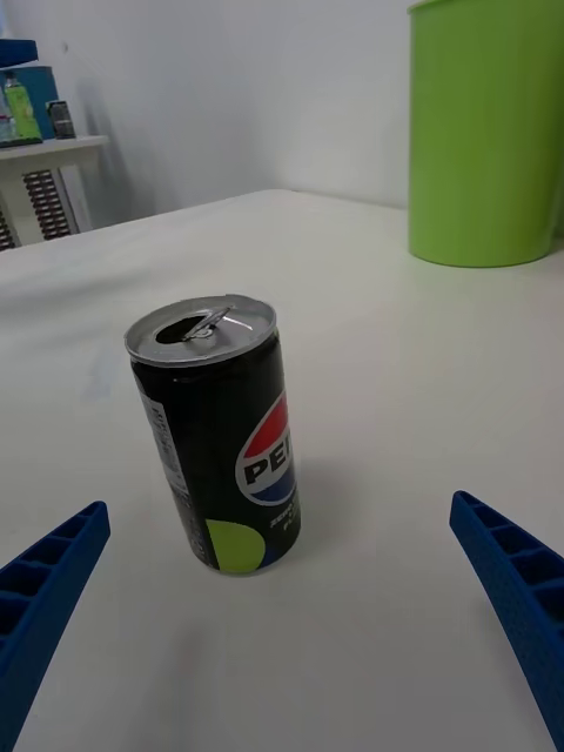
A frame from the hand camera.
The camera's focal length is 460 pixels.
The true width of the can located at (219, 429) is 47 millimetres.
